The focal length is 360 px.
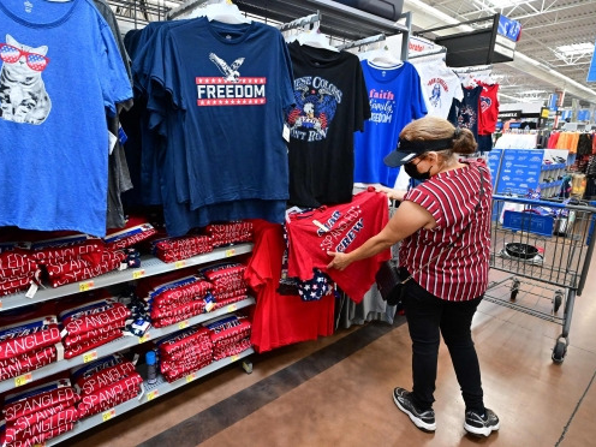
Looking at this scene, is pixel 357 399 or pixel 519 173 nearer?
pixel 357 399

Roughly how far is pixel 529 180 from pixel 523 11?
8.39 metres

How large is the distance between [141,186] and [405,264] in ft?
5.20

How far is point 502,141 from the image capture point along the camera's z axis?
27.9ft

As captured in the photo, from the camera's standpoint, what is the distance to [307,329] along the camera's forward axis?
2.88m

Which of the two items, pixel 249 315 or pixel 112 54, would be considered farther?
pixel 249 315

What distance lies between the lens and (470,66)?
404cm

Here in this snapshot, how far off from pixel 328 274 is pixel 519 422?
5.15ft

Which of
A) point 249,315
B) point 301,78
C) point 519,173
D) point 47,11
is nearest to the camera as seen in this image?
point 47,11

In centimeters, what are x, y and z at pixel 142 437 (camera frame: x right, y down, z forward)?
(-92, 127, 213)

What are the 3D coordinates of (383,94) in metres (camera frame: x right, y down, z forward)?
(0.68, -1.02, 2.86)

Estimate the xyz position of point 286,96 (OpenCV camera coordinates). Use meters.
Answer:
(-0.07, -0.76, 2.15)

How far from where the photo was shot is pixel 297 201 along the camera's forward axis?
8.11 ft

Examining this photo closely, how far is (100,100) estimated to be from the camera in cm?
159

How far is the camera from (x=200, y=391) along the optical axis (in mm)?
2525

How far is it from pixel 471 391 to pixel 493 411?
39 centimetres

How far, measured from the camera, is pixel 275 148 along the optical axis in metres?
2.17

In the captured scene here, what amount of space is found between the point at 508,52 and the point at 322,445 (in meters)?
4.63

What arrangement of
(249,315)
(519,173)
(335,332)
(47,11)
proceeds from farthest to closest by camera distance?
(519,173), (335,332), (249,315), (47,11)

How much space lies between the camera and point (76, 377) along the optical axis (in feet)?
6.75

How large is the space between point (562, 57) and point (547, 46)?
223 centimetres

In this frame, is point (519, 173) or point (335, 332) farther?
point (519, 173)

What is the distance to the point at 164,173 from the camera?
1944mm
